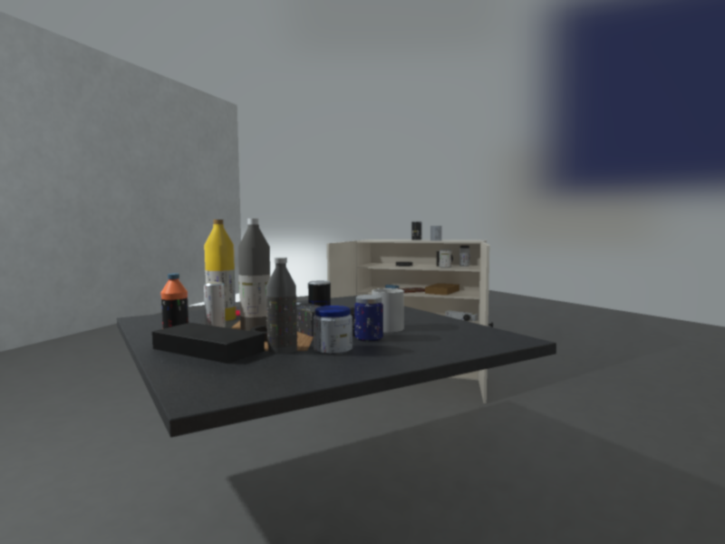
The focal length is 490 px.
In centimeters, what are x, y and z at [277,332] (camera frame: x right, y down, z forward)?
(-19.4, 13.8, 111.5)

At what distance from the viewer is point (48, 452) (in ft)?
6.66

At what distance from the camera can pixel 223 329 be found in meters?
1.18

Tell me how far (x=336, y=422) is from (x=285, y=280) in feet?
4.58

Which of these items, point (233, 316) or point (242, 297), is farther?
point (233, 316)

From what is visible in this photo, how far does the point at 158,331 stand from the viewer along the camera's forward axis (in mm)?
1163

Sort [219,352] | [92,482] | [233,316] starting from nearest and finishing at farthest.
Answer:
1. [219,352]
2. [233,316]
3. [92,482]

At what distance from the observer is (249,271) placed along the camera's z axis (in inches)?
52.59

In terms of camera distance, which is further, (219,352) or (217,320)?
(217,320)

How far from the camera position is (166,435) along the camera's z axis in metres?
2.19

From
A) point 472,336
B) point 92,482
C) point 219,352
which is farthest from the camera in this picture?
point 92,482

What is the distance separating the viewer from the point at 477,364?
107.6 cm

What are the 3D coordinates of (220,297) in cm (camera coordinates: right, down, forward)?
(-39.1, 7.1, 134.7)

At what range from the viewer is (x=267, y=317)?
1128mm

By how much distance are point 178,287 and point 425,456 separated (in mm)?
1228

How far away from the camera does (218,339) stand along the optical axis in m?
1.08

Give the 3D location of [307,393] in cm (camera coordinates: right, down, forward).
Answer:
(-9.7, 21.6, 86.6)

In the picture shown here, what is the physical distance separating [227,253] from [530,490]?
52.35 inches

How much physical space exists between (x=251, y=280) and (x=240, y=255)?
0.08 m

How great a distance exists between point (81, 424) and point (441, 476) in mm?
1703

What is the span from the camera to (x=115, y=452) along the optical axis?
202.8 centimetres

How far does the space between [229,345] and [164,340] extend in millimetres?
204
